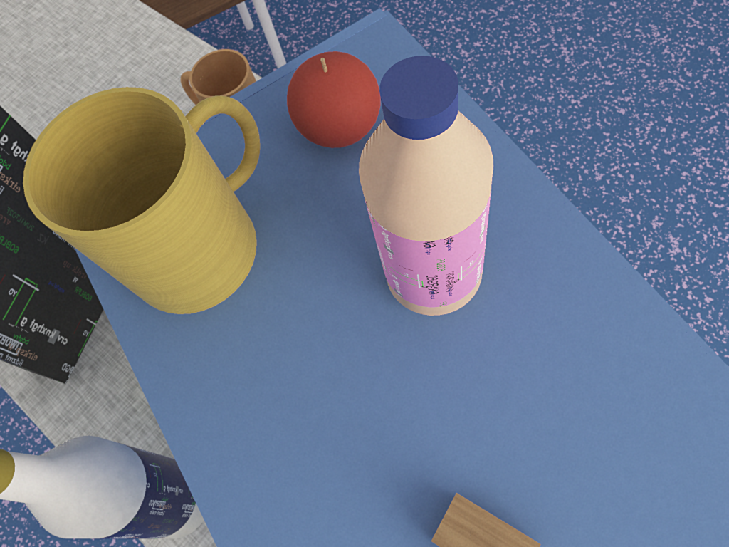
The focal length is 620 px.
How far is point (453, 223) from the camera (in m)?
0.275
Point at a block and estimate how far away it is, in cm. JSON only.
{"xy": [476, 528], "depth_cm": 31.6}
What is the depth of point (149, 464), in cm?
53.1
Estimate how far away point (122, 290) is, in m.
0.418
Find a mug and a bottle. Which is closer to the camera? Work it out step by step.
Mug: pixel (127, 175), depth ≈ 39.4 cm
Bottle: pixel (427, 188), depth ≈ 25.9 cm
Depths: 25.9 < 39.4
Closer to the camera: bottle
